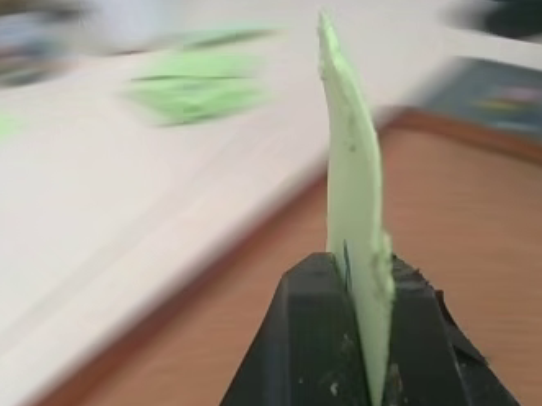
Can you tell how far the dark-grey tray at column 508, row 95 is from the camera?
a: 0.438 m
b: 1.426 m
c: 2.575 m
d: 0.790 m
a
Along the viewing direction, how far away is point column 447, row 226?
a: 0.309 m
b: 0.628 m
a
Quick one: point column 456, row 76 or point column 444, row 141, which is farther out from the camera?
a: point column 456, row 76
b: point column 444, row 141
a
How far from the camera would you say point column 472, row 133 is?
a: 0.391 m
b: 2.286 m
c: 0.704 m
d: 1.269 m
a
